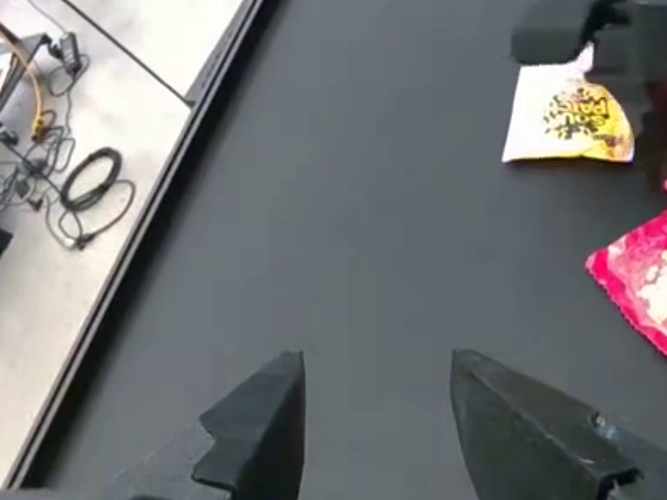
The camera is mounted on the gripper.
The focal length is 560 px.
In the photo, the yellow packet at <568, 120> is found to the right of the gripper.
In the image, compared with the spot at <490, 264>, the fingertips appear lower.
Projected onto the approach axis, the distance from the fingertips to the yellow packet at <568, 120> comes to 0.268 meters.
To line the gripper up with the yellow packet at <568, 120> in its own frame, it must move 0.036 meters up.
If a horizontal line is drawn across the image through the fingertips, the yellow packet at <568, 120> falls above it.
